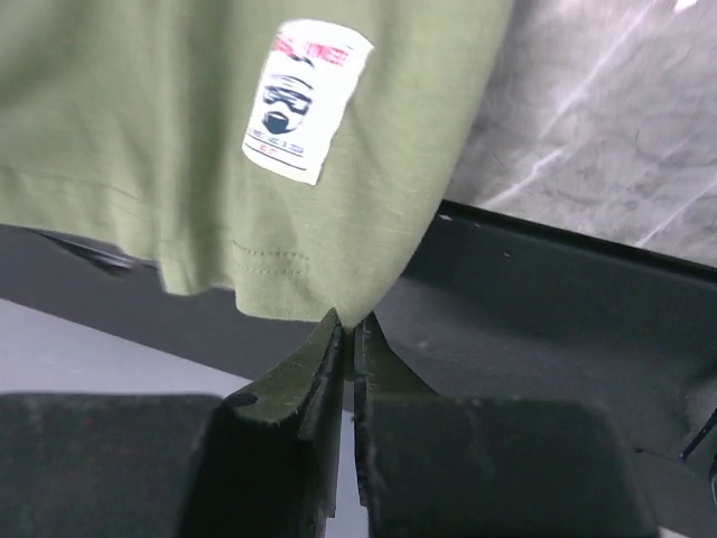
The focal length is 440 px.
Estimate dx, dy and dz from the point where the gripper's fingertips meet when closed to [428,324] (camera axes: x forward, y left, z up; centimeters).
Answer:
(3.7, -3.1, -0.6)

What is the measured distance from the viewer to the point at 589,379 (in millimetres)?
178

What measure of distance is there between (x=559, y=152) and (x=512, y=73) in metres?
0.030

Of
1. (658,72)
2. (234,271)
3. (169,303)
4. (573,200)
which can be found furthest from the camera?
(169,303)

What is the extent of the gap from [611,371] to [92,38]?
23.1 centimetres

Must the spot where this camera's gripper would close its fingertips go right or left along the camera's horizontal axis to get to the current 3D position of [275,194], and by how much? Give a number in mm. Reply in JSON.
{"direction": "left", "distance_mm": 27}

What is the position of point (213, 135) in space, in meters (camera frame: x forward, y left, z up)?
(0.158, 0.056, 0.048)

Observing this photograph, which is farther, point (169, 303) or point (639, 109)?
point (169, 303)

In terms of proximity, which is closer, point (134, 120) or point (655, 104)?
point (655, 104)

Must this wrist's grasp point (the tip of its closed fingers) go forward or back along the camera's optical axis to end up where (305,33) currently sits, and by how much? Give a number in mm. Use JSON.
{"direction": "back", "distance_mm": 21}

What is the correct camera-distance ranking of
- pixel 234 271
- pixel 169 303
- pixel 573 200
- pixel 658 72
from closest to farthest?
pixel 658 72, pixel 573 200, pixel 234 271, pixel 169 303

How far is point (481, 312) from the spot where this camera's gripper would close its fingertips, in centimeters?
5.8

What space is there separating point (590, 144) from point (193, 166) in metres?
0.136

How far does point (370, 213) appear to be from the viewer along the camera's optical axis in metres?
0.139

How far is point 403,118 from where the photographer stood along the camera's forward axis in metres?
0.129

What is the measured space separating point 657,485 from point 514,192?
152 millimetres

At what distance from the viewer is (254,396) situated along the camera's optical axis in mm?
77

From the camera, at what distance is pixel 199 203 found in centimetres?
16.6

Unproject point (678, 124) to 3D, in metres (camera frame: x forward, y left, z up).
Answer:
(0.130, -0.093, 0.042)

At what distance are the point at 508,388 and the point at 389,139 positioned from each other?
0.121 m

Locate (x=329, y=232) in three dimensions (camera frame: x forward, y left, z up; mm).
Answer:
(144, 12, 11)

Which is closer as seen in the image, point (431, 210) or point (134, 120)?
point (431, 210)

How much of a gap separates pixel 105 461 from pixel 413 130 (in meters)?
0.117

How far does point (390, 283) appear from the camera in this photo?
0.143 m

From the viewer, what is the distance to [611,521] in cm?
2.8

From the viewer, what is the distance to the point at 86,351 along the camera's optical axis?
26.7 cm

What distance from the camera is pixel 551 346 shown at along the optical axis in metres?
0.175
